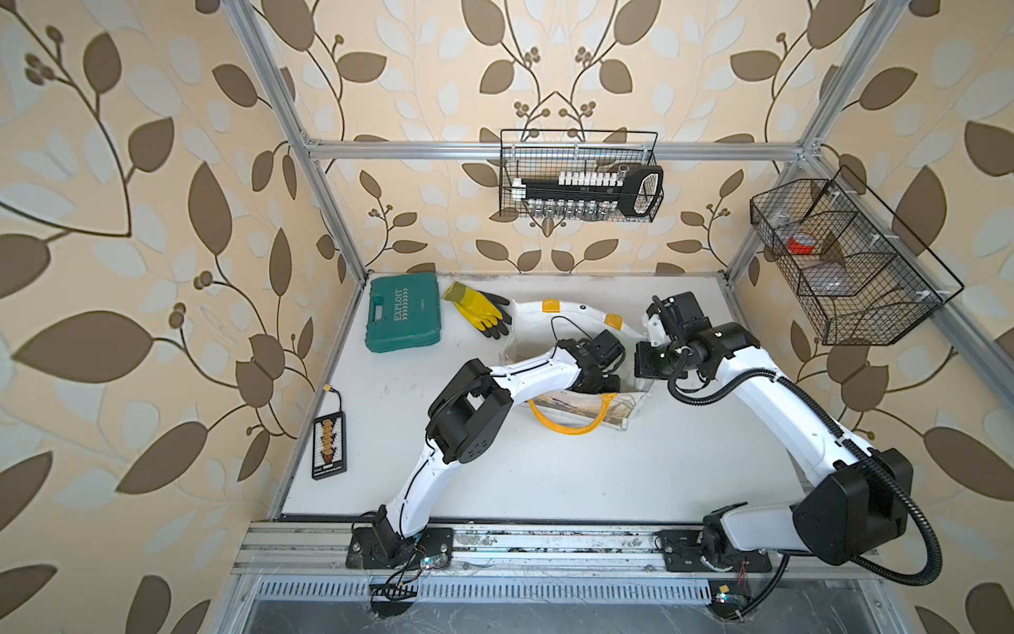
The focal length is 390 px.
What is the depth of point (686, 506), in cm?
80.2
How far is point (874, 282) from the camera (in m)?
0.718
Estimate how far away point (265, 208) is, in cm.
82.3
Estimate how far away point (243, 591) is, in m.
0.712
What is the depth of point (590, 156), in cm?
93.5
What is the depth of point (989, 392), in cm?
54.7
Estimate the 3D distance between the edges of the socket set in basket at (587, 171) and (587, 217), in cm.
10.4
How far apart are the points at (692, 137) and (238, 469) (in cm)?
120.6
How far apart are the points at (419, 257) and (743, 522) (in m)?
1.030
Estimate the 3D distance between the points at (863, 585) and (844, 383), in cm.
37.7
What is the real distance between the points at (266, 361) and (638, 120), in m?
0.970
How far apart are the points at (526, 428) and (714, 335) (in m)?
0.485
